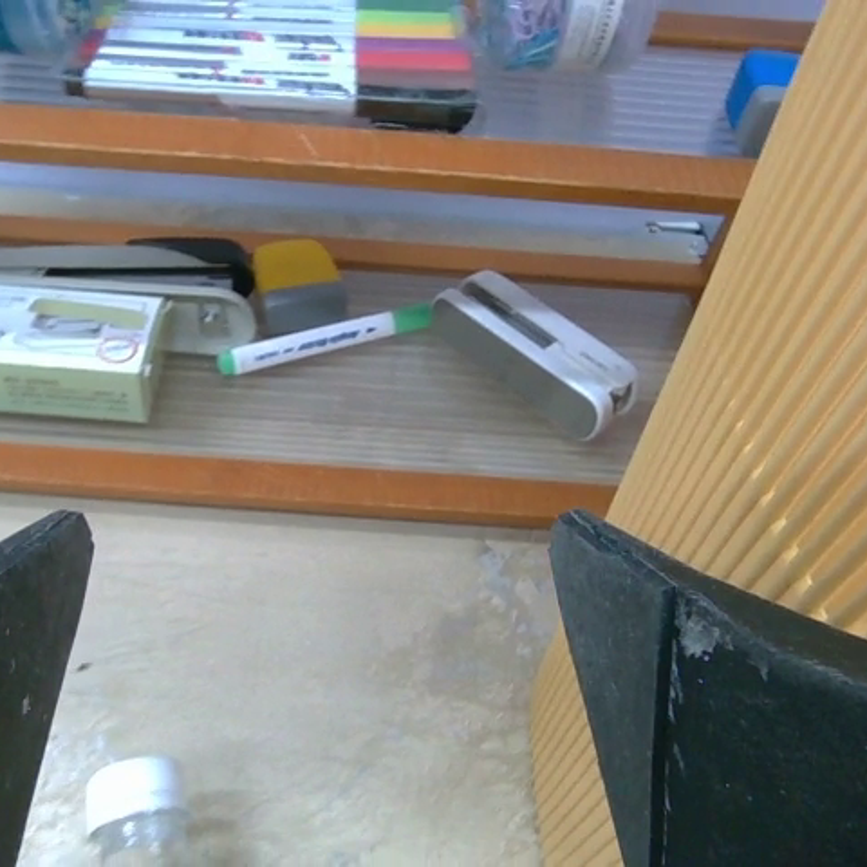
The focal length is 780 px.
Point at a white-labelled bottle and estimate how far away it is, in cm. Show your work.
Position in the image: (134, 793)
Edge pixels: (87, 814), (186, 810)
Size in the image = √((186 − 87)² + (814 − 810)²) = 99 px
True size ≈ 2.9 cm
Depth = focal length × true size ÷ size in the image = 780 × 2.9 ÷ 99 = 22.8 cm
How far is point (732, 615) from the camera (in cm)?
9.3
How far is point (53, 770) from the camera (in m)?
0.280
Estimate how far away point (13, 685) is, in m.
0.114
